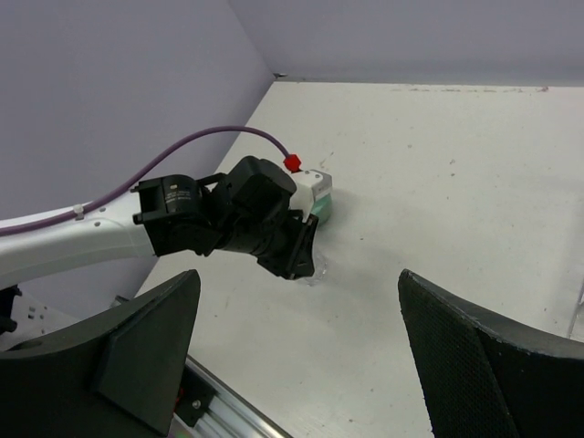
[request] Between point (505,384) and point (512,33), which is nearer the lens? Return JSON.
[reply] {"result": "point (505,384)"}
[request] Give the 3D distance separating point (526,380) and point (512,33). (in cm) Return JSON.
[reply] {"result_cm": 71.5}
[request] What's the camera's distance to point (553,236)? (in cm) Return JSON.
[reply] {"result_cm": 49.8}
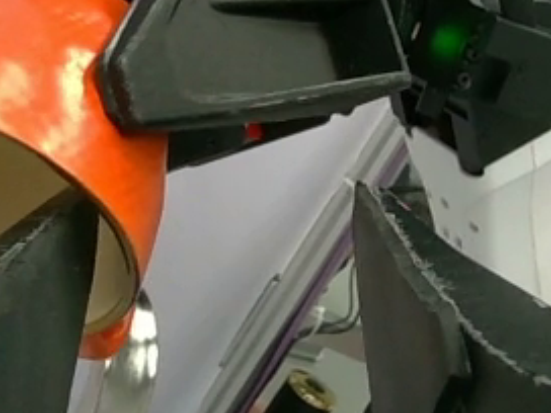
[request] Between point (223,399) and point (39,233), which is nearer the lens? Return JSON.
[reply] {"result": "point (39,233)"}
[request] Give the 3D distance separating point (39,233) and point (383,284). (in cm) Return JSON.
[reply] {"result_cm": 5.1}
[request] What's the camera's distance to point (458,213)? (in cm) Return JSON.
[reply] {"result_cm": 34.9}
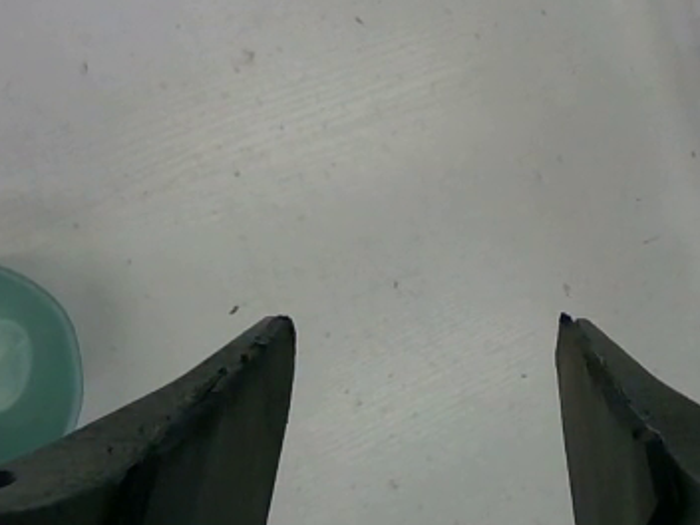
[request] Give the 3D distance separating point (516,420) and point (446,42). (in cm) Return JSON.
[reply] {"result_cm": 21.2}
[request] What's the camera's distance to point (446,42)? (in cm) Return JSON.
[reply] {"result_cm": 41.2}
